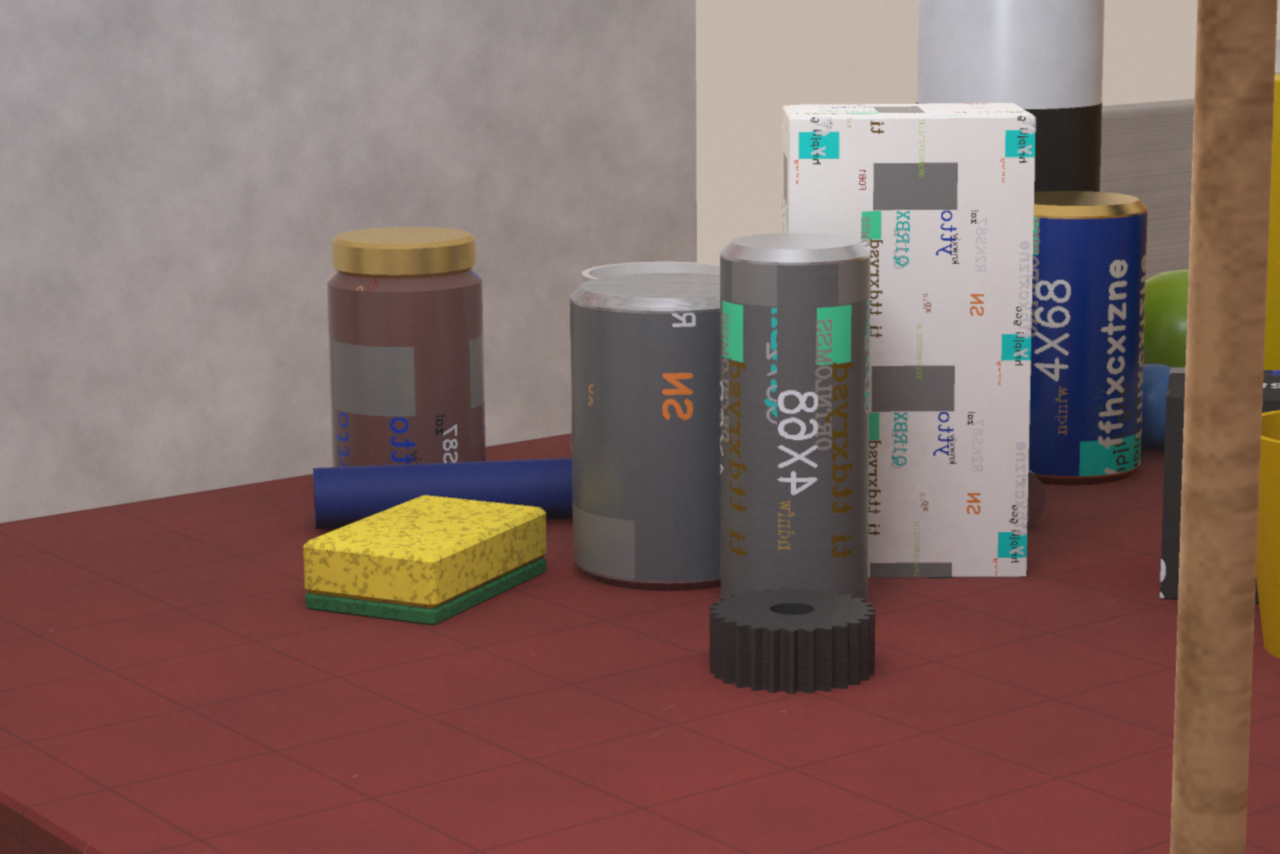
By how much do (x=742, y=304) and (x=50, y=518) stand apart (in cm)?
35.0

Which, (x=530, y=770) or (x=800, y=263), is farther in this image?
(x=800, y=263)

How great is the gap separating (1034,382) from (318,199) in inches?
20.45

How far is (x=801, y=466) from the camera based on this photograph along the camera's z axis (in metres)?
0.94

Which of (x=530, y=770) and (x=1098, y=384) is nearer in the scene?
(x=530, y=770)

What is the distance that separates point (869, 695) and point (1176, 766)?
40.1 centimetres

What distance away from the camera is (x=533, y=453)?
1245mm

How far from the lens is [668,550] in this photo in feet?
3.25

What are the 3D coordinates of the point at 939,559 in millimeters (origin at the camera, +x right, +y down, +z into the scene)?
(113, 50, 1012)

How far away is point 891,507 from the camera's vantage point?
3.307ft

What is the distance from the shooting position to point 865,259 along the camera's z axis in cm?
93.6

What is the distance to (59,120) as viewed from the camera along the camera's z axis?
1422 mm

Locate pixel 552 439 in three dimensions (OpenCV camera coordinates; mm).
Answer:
(-42, 6, 1276)

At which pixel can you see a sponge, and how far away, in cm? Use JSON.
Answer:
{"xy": [425, 559], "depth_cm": 95.0}

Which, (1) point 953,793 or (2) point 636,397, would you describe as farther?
(2) point 636,397

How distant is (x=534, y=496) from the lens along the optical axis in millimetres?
1097

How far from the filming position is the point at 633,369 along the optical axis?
0.98m

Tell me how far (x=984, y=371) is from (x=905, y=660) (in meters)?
0.14
